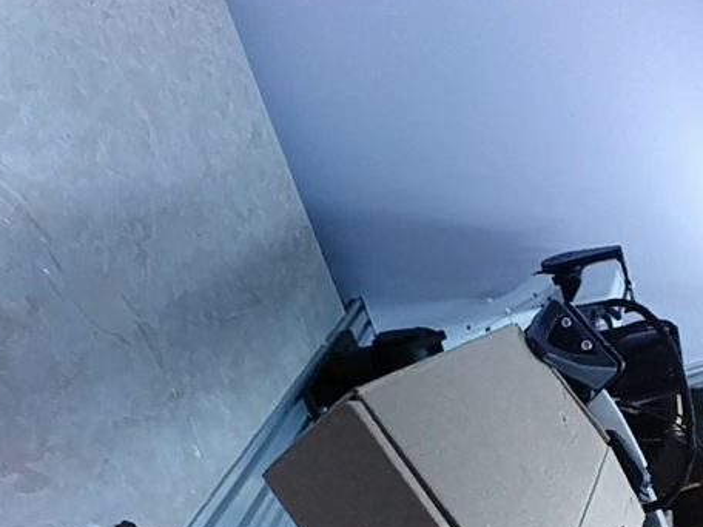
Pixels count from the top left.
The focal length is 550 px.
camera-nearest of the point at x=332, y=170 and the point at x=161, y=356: The point at x=161, y=356
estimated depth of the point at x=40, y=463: 10.9 inches
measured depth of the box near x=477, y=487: 6.4 inches
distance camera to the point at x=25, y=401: 11.2 inches
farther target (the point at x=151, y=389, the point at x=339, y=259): The point at x=339, y=259
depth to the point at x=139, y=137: 18.7 inches
